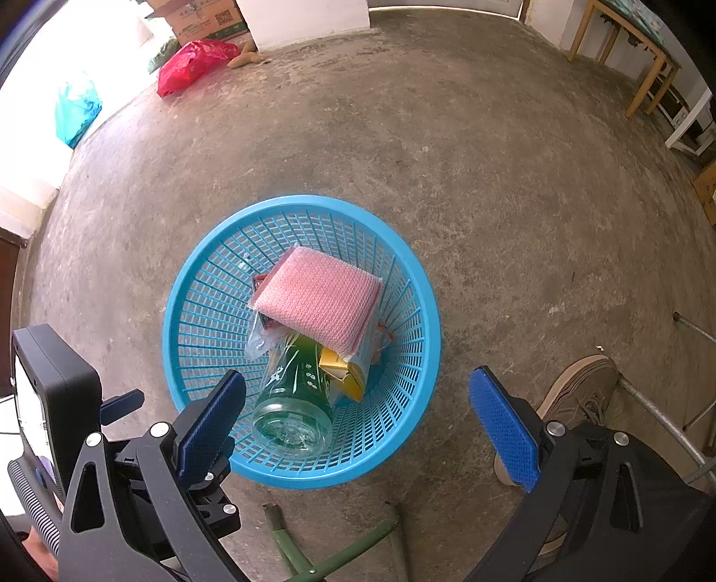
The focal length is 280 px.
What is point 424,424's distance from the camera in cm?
36.9

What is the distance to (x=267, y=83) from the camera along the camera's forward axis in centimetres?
56.4

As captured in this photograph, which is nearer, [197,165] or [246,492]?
[246,492]

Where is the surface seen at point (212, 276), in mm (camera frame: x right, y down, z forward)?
(-141, -18, 245)

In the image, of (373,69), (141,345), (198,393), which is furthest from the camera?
(373,69)

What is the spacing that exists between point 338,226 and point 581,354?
46.8 cm

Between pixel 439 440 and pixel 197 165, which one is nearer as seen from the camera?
pixel 439 440

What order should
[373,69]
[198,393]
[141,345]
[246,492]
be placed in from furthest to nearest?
[373,69] > [141,345] > [246,492] > [198,393]

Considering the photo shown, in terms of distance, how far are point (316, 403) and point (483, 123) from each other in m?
0.623

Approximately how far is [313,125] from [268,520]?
769 mm

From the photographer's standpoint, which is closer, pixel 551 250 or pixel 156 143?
pixel 551 250

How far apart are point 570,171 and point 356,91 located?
53.2 cm

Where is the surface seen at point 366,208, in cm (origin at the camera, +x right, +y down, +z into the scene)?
(1.9, -14.4, 44.6)

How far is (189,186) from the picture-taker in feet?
1.656

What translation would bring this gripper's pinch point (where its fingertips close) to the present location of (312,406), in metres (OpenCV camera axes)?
(-0.036, 0.052, 0.076)

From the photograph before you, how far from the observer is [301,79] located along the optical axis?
0.553m

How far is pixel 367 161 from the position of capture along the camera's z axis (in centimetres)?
46.9

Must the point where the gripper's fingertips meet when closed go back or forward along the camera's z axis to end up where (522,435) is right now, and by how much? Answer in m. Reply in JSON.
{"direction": "back", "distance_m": 0.064}

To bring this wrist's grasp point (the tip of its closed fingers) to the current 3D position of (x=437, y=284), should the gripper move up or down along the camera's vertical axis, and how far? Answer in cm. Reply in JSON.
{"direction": "up", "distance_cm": 5.2}

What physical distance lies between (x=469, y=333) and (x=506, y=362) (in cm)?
8.1

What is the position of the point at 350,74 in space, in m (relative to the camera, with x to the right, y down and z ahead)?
(-0.014, -0.568, 0.542)

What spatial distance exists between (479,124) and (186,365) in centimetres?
67.1

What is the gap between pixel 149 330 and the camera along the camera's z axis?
445 mm

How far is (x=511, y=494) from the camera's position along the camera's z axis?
0.325 meters

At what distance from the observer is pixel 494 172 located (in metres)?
0.445

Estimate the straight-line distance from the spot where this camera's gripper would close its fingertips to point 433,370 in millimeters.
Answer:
89

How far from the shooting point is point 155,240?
1.591 feet
